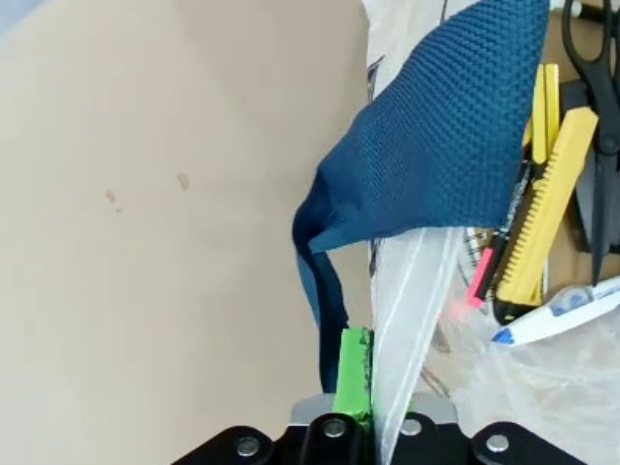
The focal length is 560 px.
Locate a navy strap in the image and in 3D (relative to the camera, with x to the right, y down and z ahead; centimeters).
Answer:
[437, 133], at (2.2, -1.8, 9.7)

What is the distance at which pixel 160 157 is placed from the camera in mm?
397

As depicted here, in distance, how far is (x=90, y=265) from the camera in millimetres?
409

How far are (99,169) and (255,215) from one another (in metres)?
0.126

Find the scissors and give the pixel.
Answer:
(609, 111)

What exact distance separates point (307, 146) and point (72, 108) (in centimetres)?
18.6

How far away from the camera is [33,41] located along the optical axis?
15.92 inches

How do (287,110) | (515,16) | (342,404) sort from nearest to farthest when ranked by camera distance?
(515,16) < (342,404) < (287,110)

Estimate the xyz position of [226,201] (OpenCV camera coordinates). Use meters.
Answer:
(-0.059, -0.022, 0.393)

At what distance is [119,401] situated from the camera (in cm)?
41.4

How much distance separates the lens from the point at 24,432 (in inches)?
16.88

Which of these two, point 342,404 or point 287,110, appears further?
point 287,110

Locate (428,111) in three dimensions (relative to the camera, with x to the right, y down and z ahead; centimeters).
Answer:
(2.1, -2.2, 9.9)

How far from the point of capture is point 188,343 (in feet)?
1.325

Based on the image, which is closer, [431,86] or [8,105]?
[431,86]

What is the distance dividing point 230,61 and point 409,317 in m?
0.316

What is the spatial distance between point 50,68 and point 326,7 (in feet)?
0.722

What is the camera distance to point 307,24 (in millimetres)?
377

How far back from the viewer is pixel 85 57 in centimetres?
39.9
